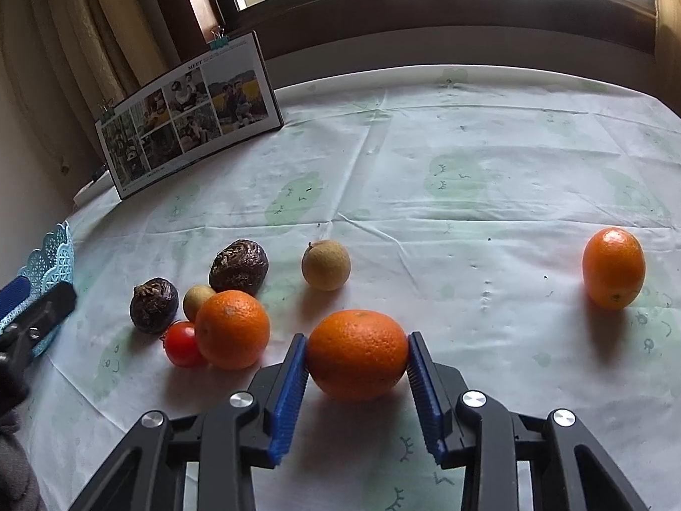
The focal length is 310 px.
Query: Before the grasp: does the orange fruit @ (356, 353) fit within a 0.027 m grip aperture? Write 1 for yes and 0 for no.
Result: 0
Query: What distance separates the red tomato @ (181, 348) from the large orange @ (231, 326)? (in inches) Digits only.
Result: 1.7
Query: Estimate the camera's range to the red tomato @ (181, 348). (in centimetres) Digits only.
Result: 13.9
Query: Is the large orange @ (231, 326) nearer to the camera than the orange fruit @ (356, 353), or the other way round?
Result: orange fruit
